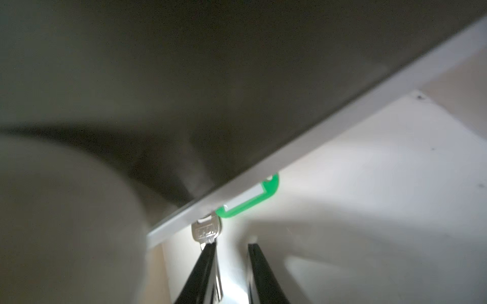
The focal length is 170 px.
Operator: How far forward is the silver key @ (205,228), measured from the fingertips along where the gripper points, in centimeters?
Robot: Around 2.6 cm.
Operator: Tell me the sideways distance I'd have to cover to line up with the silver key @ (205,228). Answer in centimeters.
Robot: Left 2.3 cm.
